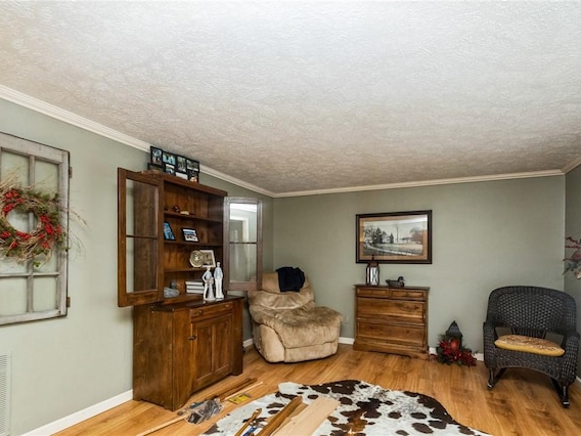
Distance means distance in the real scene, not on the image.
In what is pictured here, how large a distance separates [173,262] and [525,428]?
3524 millimetres

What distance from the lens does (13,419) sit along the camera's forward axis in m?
2.36

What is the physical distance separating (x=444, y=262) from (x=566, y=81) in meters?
3.20

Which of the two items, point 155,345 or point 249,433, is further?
point 155,345

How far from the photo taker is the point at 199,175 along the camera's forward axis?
422cm

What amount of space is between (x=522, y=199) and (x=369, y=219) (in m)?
2.01

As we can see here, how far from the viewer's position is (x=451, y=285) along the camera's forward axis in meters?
4.81

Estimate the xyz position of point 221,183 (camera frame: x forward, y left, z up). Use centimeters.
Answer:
(467, 93, 46)

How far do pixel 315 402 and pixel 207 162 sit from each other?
2743mm

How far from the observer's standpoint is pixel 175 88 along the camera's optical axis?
2.22 meters

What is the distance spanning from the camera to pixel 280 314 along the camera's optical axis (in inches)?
183

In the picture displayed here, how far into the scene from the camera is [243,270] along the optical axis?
4.17 metres

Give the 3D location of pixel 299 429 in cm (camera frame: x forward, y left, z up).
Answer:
(253, -6, -155)

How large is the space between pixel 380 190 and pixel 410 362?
2.46 m

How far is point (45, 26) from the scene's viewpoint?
1623 millimetres

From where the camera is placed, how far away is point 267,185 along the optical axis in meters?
5.38

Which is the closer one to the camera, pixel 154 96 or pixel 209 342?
pixel 154 96

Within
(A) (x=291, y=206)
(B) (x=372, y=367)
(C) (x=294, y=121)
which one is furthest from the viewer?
(A) (x=291, y=206)

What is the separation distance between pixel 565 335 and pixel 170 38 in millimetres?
4306

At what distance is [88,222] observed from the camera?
2880 millimetres

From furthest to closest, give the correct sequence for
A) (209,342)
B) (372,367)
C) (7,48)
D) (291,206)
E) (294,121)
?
(291,206) > (372,367) > (209,342) > (294,121) > (7,48)

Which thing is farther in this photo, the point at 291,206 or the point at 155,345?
the point at 291,206

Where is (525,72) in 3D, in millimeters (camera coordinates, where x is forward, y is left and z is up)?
(1982, -1348, 837)
